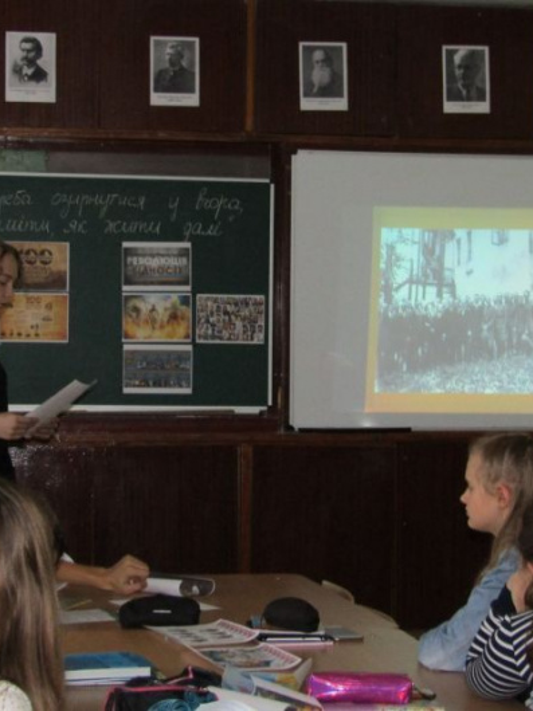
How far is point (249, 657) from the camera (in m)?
2.383
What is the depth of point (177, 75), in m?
5.195
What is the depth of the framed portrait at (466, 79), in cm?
536.3
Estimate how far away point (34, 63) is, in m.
5.113
